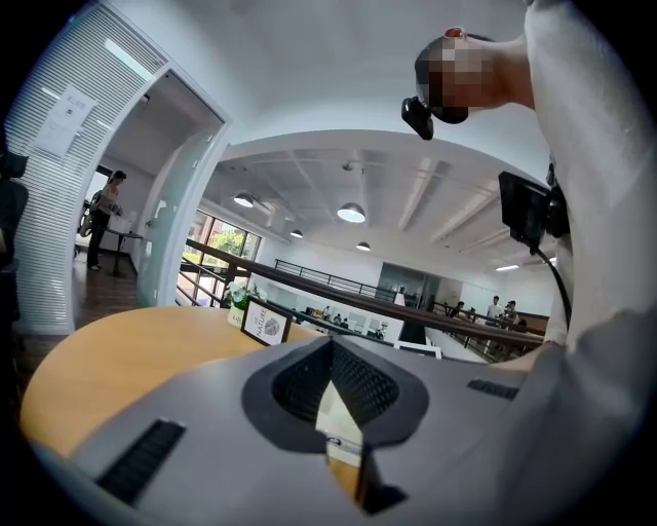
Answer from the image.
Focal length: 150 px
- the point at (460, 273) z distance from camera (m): 4.714
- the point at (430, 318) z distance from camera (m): 0.669
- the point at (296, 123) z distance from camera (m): 1.048
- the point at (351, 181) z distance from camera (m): 3.451
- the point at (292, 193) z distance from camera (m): 4.611
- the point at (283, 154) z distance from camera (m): 2.807
